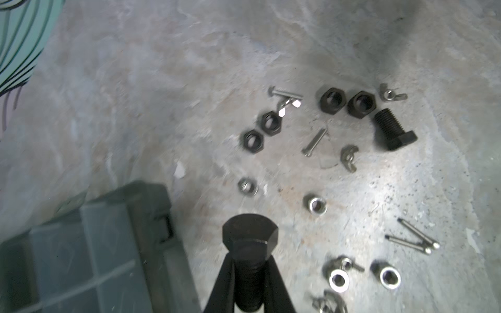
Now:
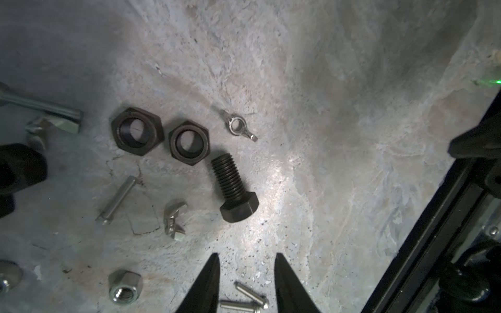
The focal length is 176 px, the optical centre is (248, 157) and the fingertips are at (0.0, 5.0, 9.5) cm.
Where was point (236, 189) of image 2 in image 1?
[395, 127]
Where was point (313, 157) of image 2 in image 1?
[453, 113]
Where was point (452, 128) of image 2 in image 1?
out of view
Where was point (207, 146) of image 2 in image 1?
[374, 104]
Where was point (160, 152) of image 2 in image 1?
[339, 115]
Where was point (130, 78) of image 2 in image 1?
[325, 79]
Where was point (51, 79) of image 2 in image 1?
[290, 85]
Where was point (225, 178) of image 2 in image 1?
[386, 122]
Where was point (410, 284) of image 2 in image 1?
out of view
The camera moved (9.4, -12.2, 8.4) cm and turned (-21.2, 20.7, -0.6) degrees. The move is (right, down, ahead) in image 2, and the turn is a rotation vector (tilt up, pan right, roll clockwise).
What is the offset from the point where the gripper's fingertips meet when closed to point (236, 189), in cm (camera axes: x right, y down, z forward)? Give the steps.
Same point in image 1: (395, 127)
Lens distortion: small
With the camera's turn undone = (395, 127) rotated by (21.2, -20.7, 0.6) degrees = (320, 67)
Shift in y = 67 − 189 = -122 px
Pixels from centre = 67 − 157 = -90 px
Depth = (focal length × move down − pixels from centre × move ahead) ÷ shift = (176 × (-12.2) − (-90) × 8.4) ÷ (-122) = (-2147.2 − (-756)) ÷ (-122) = -1391.2 ÷ (-122) = 11.4 cm
Right of the camera ≈ -0.8 cm
Down from the camera ≈ 1.9 cm
From the fingertips = (right, down, depth) − fingertips = (-0.8, 1.9, 11.4) − (0.0, 5.0, 9.5) = (-0.8, -3.1, 1.9) cm
Is that point where the fingertips would close? no
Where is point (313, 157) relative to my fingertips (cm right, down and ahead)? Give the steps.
Same point in image 1: (453, 113)
Lens distortion: small
With the camera's turn undone = (453, 113) rotated by (21.2, -20.7, 0.6) degrees = (362, 60)
Shift in y = 60 − 157 = -97 px
Pixels from centre = 60 − 157 = -97 px
Depth = (focal length × move down − pixels from centre × move ahead) ÷ shift = (176 × (-12.2) − (-97) × 8.4) ÷ (-97) = (-2147.2 − (-814.8)) ÷ (-97) = -1332.4 ÷ (-97) = 13.7 cm
Right of the camera = (x − centre x) × depth ÷ focal length = (313 − 248) × 13.7 ÷ 176 = 5.1 cm
Down from the camera = (y − centre y) × depth ÷ focal length = (157 − 157) × 13.7 ÷ 176 = 0.0 cm
From the fingertips = (right, down, depth) − fingertips = (5.1, 0.0, 13.7) − (0.0, 5.0, 9.5) = (5.1, -5.0, 4.2) cm
Is that point where the fingertips would close? no
